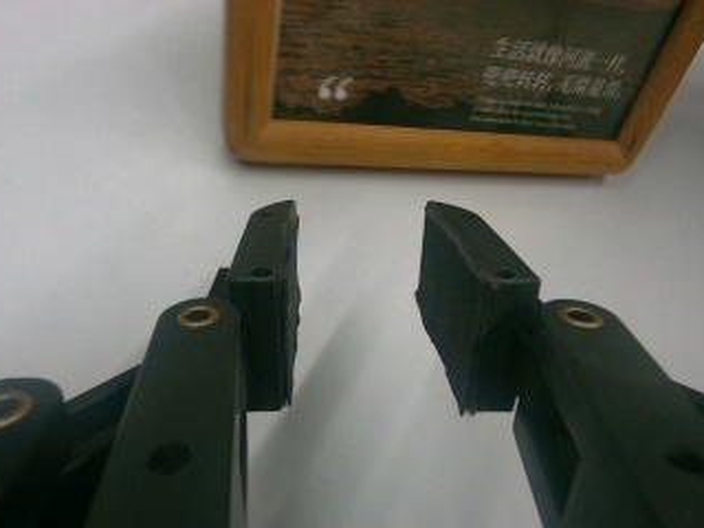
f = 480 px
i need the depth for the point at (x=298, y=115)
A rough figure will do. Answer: 164 millimeters
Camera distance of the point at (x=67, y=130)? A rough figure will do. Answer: 159 millimeters
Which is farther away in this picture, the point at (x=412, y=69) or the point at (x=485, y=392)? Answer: the point at (x=412, y=69)
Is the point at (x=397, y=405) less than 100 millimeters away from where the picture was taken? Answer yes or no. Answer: no
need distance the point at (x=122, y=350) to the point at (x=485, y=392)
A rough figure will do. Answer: 90 millimeters
